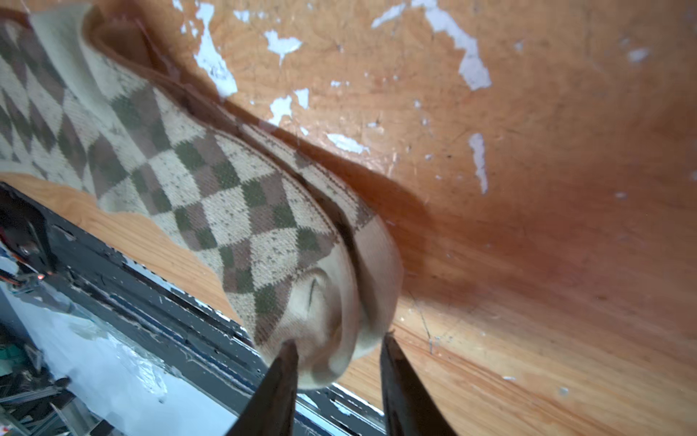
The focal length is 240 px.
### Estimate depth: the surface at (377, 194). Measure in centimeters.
9.8

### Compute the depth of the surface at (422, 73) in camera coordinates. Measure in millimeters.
77

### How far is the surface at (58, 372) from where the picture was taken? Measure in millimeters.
471

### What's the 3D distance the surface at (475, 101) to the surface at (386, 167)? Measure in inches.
1.3

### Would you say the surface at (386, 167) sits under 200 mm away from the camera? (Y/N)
Y.

